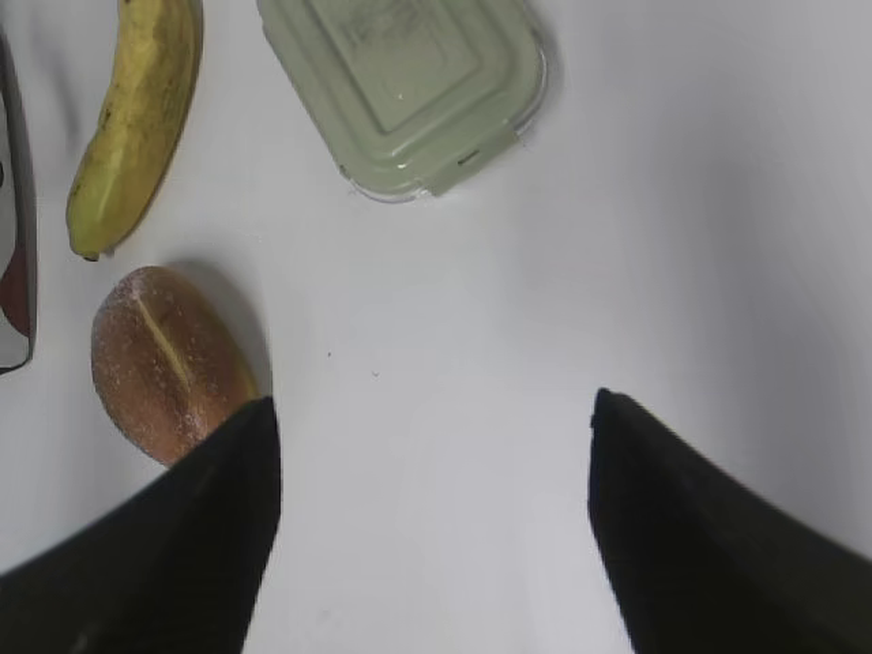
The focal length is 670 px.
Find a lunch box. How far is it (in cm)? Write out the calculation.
Pixel: (403, 87)
Endpoints: (301, 100), (541, 100)
Apparent size = 541 - 301 = 240 px
Real size ≈ 11.2 cm
Distance from the camera = focal length * real size / apparent size = 670 * 11.2 / 240 = 31.3 cm
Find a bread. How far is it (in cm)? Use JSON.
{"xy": [164, 361], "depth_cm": 32.9}
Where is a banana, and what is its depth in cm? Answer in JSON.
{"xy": [134, 123], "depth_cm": 37.1}
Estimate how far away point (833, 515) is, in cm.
28.6
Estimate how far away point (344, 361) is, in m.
0.358
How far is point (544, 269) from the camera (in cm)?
33.2
